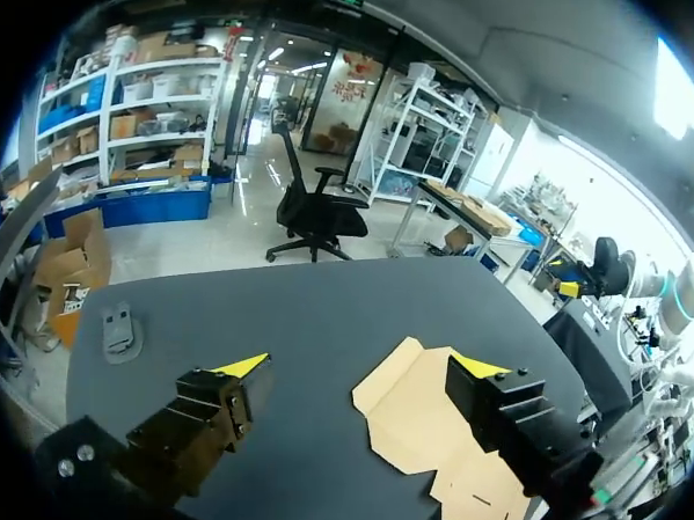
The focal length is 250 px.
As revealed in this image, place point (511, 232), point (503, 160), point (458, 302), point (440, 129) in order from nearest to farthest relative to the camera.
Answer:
point (458, 302)
point (511, 232)
point (440, 129)
point (503, 160)

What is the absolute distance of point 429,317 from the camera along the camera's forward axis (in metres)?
0.506

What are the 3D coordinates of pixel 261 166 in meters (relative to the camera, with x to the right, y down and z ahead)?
(-1.287, -1.413, 3.300)

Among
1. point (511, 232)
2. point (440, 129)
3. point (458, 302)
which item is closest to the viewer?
point (458, 302)

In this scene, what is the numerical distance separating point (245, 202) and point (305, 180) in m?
1.204

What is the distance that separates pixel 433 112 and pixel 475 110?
0.946 m

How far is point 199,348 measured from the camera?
0.987ft

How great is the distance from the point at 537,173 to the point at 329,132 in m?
3.997

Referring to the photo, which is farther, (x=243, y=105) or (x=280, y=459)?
(x=243, y=105)

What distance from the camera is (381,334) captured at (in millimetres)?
433

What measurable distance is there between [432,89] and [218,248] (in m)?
2.865

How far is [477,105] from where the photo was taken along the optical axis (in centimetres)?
270.0

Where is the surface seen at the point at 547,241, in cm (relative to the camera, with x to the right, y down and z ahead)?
(323.0, -36.4, 295.8)

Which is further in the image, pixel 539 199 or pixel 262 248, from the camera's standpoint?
pixel 539 199

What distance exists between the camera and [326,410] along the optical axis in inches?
11.32

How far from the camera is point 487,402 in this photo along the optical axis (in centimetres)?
6.6

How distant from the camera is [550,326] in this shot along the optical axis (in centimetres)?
86.4

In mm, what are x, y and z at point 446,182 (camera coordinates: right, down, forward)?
(1555, -1250, 3489)

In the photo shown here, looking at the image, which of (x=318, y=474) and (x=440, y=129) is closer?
(x=318, y=474)

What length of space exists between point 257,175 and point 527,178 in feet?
15.759

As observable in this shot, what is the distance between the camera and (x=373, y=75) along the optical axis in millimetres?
2441

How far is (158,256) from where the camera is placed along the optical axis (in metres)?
1.361

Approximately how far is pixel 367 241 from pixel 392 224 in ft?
2.208
